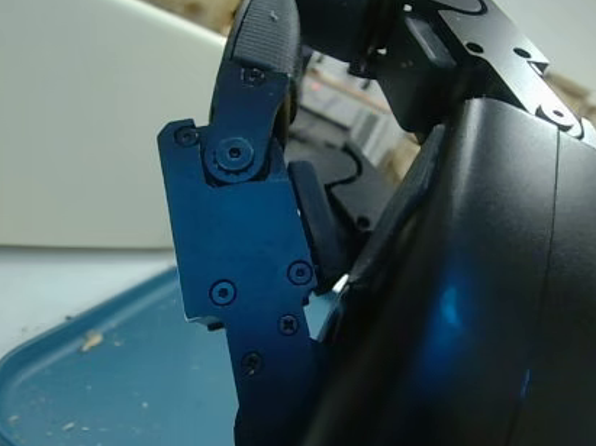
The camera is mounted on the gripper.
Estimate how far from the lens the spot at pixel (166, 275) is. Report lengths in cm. It's about 30.2cm away.
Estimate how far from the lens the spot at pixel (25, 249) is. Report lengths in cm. It's about 28.4cm away.
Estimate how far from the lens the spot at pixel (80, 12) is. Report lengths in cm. It's about 23.2cm away.
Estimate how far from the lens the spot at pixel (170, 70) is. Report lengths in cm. It's about 27.1cm away.
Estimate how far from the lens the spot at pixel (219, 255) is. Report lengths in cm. It's about 7.4cm away.
